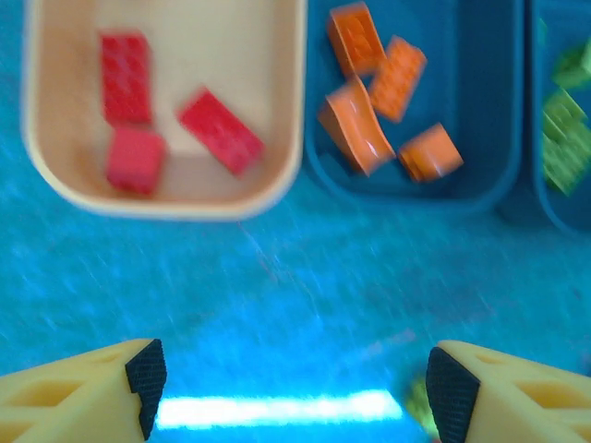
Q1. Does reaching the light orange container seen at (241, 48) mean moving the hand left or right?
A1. left

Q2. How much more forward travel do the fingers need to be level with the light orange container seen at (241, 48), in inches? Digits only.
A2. 10.1

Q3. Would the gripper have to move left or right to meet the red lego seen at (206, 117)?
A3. left

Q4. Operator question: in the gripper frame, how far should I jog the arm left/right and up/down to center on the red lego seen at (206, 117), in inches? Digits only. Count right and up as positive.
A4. [-2.6, 1.0]

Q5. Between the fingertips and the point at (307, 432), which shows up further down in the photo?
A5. the point at (307, 432)

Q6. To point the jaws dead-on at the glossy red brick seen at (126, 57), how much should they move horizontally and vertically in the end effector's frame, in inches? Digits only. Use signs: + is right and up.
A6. [-4.9, 2.6]

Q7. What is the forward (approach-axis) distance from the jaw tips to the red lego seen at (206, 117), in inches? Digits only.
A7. 8.1

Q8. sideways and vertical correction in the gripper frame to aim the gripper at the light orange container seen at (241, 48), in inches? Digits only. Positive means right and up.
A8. [-1.8, 2.8]

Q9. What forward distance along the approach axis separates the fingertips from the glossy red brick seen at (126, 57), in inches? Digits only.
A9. 8.4

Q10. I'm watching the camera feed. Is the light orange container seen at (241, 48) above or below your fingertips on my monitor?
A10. above

